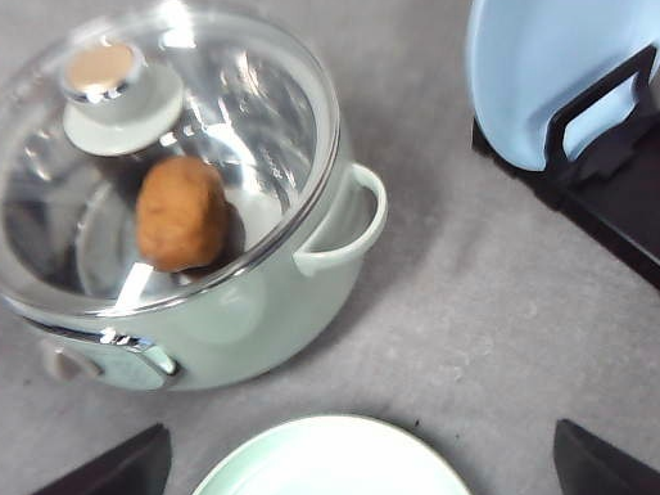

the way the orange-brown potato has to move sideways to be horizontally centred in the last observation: right.
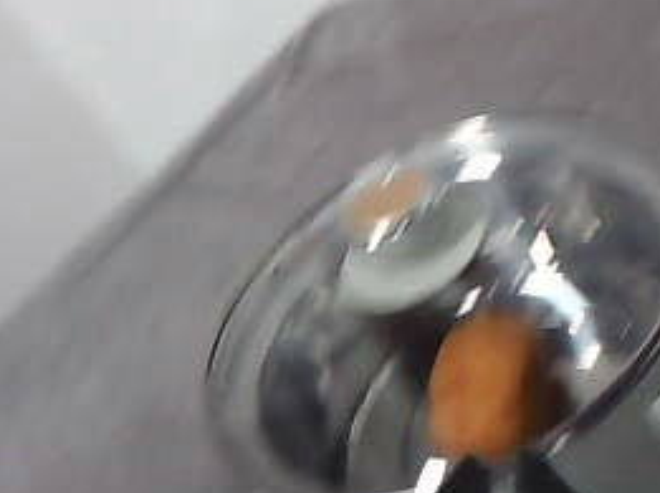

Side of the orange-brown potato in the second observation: right.
